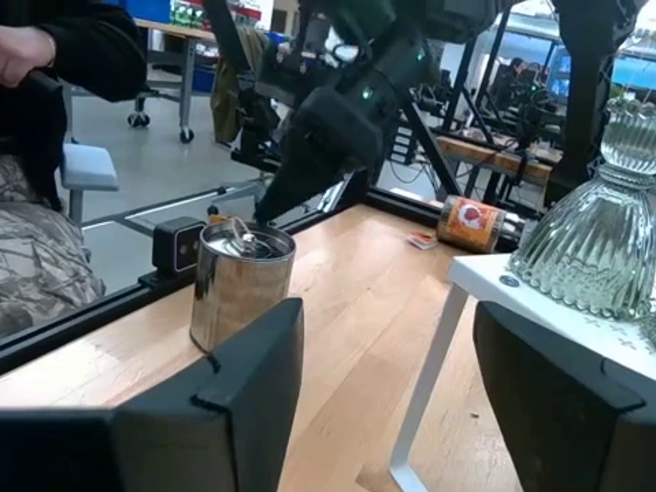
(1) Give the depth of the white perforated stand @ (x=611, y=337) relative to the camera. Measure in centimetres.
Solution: 17.8
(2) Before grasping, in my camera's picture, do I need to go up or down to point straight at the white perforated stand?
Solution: down
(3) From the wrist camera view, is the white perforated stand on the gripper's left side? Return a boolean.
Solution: false
